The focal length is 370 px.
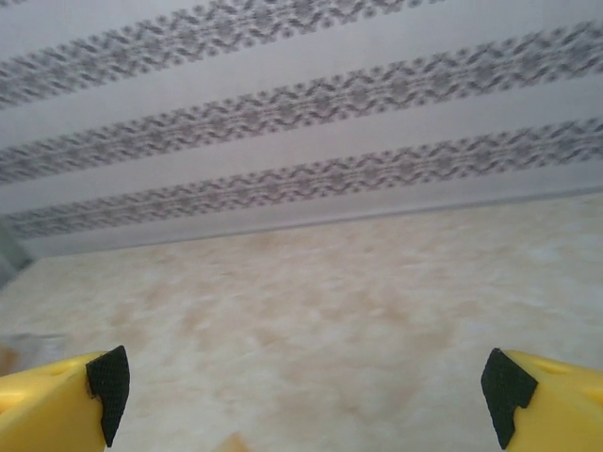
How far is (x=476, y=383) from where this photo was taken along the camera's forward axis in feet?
1.170

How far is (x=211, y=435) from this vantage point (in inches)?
14.76

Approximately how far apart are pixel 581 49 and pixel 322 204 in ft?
1.430

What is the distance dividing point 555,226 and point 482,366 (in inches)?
10.63

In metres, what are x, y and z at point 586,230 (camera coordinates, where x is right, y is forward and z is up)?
(0.385, 0.496, 0.000)

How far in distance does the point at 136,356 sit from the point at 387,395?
33.2cm

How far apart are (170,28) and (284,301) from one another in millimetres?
443

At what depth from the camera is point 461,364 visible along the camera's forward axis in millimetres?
377

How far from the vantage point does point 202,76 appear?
1.933 ft

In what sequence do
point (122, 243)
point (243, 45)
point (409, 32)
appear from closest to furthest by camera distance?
point (409, 32) < point (243, 45) < point (122, 243)

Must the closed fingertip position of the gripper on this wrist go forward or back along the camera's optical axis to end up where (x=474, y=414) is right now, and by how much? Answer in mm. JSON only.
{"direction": "forward", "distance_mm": 240}

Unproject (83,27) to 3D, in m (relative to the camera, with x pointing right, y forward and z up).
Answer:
(-0.339, 0.569, 0.314)

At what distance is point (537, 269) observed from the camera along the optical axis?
18.07 inches

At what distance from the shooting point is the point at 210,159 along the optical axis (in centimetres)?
66.5

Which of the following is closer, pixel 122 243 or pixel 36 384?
pixel 36 384

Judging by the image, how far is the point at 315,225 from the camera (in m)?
0.678

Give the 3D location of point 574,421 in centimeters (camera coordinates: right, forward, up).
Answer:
(4.7, 6.3, -3.3)

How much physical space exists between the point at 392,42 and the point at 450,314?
15.07 inches

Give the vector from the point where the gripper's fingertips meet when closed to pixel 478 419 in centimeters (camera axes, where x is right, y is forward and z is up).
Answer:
(15.7, 23.5, -13.5)

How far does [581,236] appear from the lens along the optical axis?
1.600 feet

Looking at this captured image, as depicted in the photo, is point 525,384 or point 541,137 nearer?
point 525,384

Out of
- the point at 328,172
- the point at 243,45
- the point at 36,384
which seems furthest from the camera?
the point at 328,172

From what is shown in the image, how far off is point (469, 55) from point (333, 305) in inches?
15.80

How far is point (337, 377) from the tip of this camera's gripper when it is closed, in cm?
33.1

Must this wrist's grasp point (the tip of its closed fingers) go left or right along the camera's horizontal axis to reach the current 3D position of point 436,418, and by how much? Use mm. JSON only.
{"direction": "right", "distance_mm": 124}

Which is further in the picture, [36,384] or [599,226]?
[599,226]

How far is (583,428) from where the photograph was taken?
62mm
